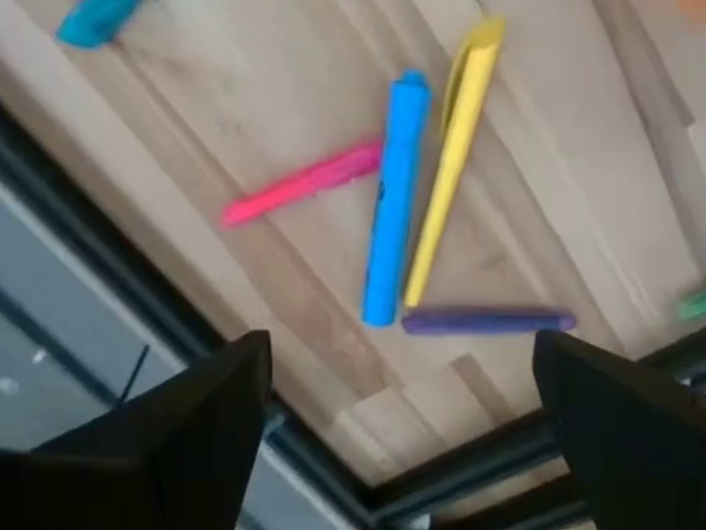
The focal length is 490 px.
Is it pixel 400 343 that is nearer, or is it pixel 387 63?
pixel 387 63

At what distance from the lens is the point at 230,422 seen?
3.15 inches

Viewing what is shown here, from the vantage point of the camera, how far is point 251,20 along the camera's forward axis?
0.216m

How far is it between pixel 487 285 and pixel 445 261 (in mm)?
26

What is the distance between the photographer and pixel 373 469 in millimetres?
312

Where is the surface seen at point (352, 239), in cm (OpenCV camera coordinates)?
(0.0, -1.3, 25.2)

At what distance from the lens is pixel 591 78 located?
0.686ft

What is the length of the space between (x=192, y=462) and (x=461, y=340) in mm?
217

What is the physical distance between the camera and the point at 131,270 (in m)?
0.255

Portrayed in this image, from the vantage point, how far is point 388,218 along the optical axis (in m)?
0.226

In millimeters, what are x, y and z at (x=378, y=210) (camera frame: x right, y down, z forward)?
(12, -25, 228)

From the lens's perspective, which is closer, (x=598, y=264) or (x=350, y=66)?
(x=350, y=66)

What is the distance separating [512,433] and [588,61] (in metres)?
0.200

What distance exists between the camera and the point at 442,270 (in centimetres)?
25.3

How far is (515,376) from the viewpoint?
0.274 meters

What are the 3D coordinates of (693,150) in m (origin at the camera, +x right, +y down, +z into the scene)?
(0.152, -0.051, 0.215)

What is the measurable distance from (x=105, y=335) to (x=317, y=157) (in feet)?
0.538

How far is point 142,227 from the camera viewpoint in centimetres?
26.2

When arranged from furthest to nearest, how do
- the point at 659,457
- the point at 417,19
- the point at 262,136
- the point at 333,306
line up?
the point at 333,306 > the point at 262,136 > the point at 417,19 > the point at 659,457

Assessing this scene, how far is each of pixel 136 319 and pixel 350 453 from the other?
6.00 inches

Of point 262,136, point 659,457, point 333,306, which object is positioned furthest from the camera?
point 333,306

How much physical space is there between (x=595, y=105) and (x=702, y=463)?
0.624ft

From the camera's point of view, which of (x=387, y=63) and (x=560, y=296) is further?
(x=560, y=296)
